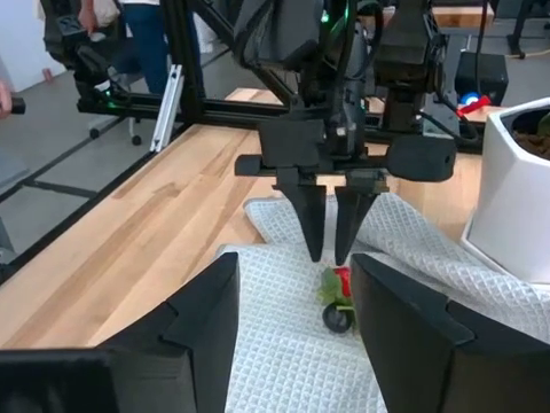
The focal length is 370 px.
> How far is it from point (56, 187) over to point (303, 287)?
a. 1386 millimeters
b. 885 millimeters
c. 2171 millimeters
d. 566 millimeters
c
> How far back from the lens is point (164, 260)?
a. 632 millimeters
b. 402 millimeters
b
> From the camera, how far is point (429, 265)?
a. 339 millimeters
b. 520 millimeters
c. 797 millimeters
a
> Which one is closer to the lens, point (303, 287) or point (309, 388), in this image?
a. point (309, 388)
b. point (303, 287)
a
